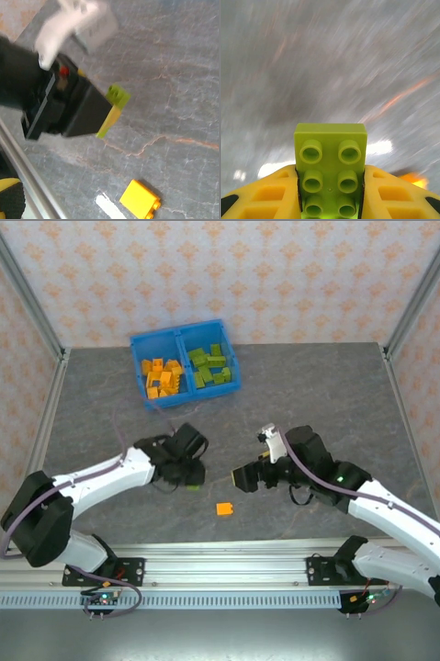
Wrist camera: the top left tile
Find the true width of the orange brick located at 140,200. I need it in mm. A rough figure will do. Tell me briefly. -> Looks like 41 millimetres.
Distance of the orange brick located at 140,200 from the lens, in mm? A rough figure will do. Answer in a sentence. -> It's 253 millimetres away.
